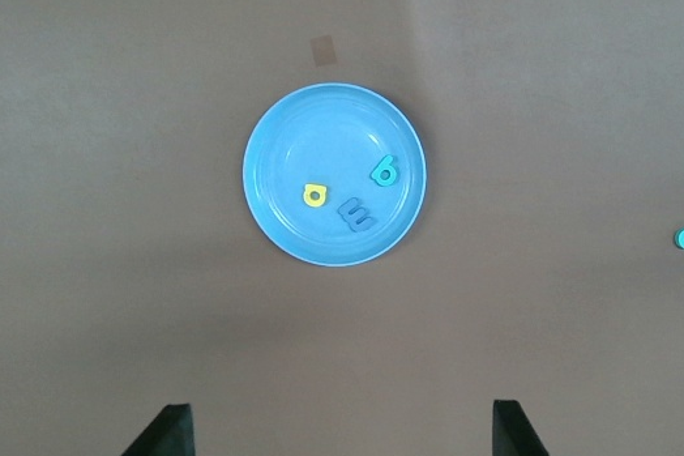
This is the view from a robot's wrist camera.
Query: Give your best guess for how wide the blue plate is. I need it in cm.
Result: 20 centimetres
